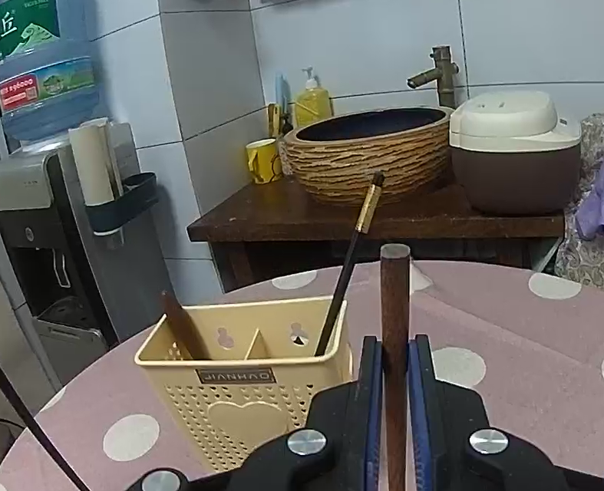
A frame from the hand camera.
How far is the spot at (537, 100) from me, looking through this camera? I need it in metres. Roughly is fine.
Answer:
around 0.73 metres
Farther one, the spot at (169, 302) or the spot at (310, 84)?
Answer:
the spot at (310, 84)
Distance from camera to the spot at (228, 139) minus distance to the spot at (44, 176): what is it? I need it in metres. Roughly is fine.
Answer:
around 0.33 metres
